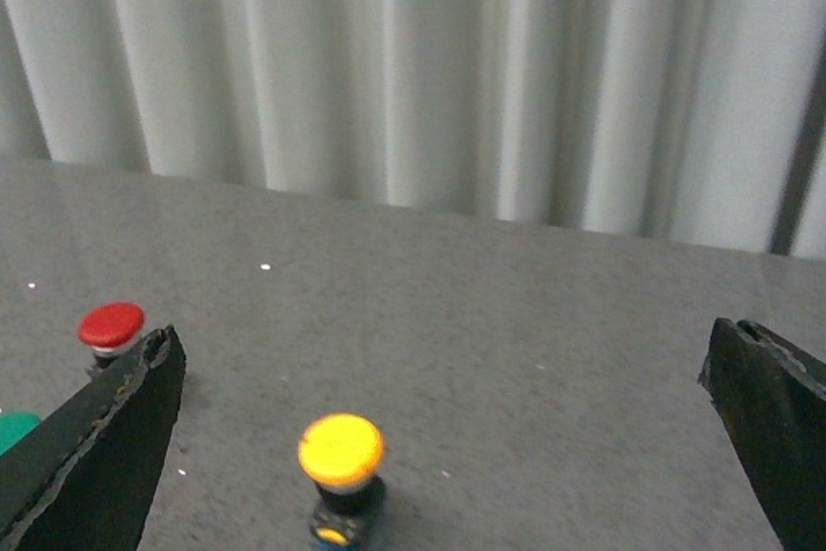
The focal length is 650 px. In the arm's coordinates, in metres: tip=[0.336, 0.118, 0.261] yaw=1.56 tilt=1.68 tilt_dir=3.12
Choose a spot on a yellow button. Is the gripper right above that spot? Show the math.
Yellow button: at (341, 447)
Going straight down, the gripper lands: below the picture
Error right in the picture ≈ -0.032 m
Error up in the picture ≈ 0.144 m
Picture right, in the arm's axes = (cos(yaw), sin(yaw)) = (cos(1.56), sin(1.56)) = (0.011, 1.000)
Picture up, in the arm's axes = (-sin(yaw), cos(yaw)) = (-1.000, 0.011)
Move = error right · picture right + error up · picture up = -0.032 · (0.011, 1.000) + 0.144 · (-1.000, 0.011) = (-0.144, -0.030) m
New position = tip + move = (0.336, 0.118) + (-0.144, -0.030) = (0.192, 0.088) m
Length of the move = √((-0.144)² + (-0.030)²) = 0.147 m
Lined up (within 0.02 m)? 0.147 ≥ 0.02, so no
